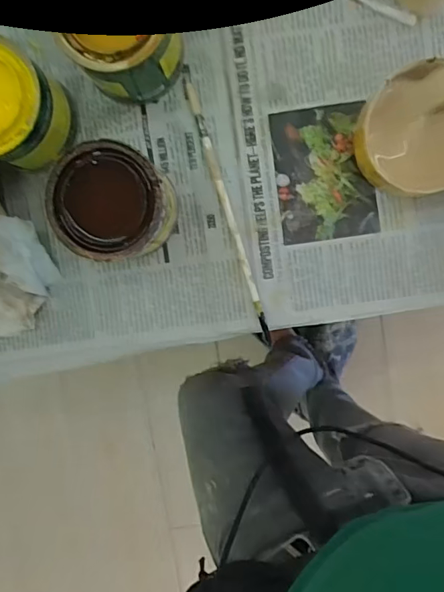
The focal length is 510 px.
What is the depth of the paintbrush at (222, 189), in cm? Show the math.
Opposite edges: (183, 67), (270, 345)
Actual size across the line of sight: about 21.2 cm
Apparent size = sqrt((270 - 183)^2 + (345 - 67)^2) = 291 px
Depth = focal length * actual size / apparent size = 510 * 21.2 / 291 = 37.2 cm
